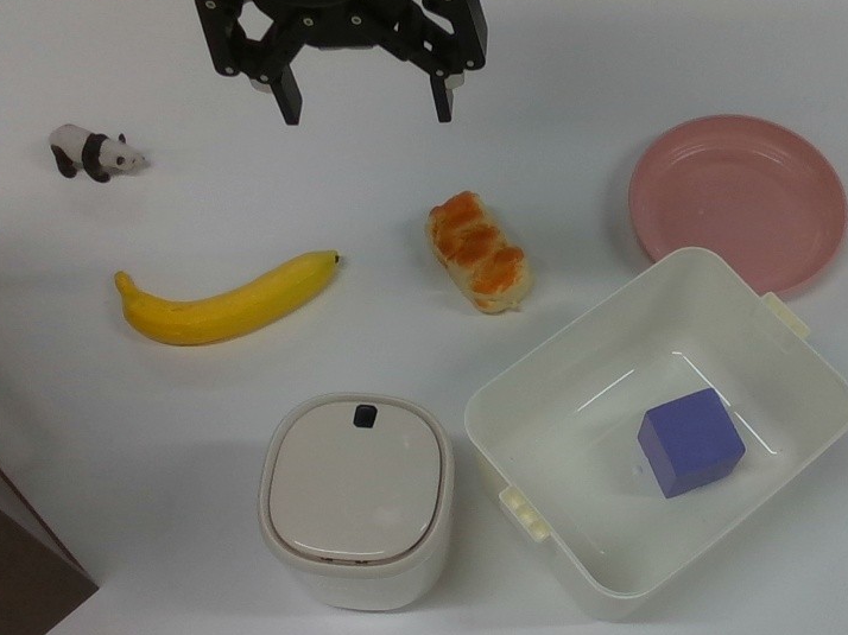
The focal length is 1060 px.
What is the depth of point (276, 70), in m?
0.594
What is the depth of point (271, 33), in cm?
58.6
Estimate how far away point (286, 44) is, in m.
0.568
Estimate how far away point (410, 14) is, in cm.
58.1
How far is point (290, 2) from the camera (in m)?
0.517
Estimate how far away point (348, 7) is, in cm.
55.0
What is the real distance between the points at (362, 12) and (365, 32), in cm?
1.1
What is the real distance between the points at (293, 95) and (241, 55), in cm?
4.7
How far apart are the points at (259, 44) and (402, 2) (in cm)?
10.1
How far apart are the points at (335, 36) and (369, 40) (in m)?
0.021
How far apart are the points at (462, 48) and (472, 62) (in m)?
0.012
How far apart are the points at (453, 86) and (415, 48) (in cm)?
4.2
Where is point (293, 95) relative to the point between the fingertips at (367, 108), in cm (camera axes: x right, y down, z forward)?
-4.4, -0.7, -0.4
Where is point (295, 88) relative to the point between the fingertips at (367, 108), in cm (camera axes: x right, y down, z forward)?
-4.3, -1.1, -0.4
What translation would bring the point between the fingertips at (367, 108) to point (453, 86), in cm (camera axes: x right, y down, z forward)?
5.3, -0.5, -3.1
